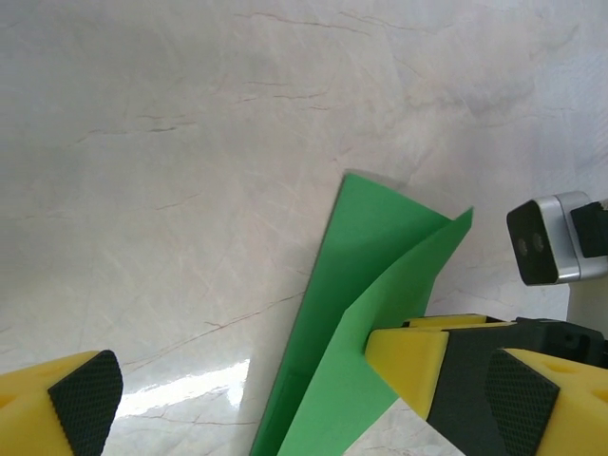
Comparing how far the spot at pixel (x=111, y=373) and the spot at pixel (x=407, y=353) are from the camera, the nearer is the spot at pixel (x=111, y=373).
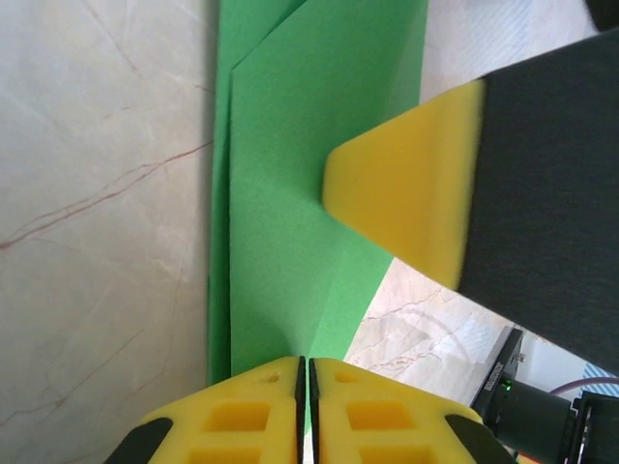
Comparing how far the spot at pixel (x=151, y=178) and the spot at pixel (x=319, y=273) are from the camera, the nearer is the spot at pixel (x=151, y=178).
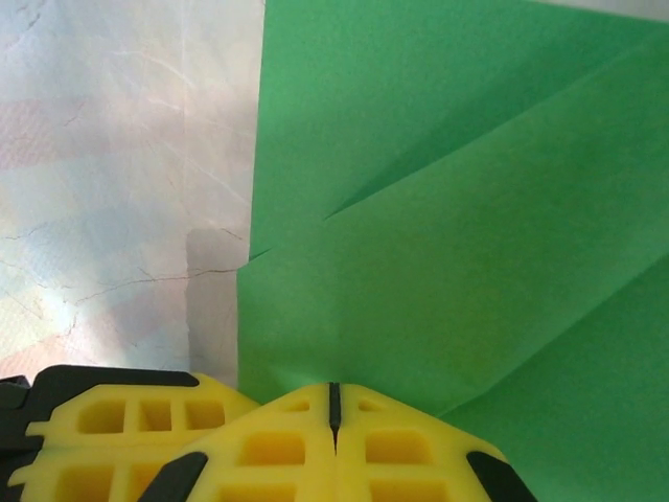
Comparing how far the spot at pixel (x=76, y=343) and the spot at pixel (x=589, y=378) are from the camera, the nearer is the spot at pixel (x=589, y=378).
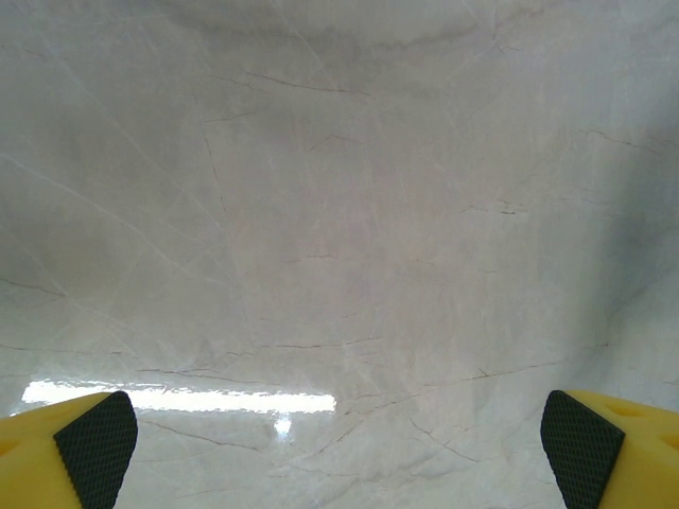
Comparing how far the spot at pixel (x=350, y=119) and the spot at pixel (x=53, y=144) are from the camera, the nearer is the spot at pixel (x=53, y=144).
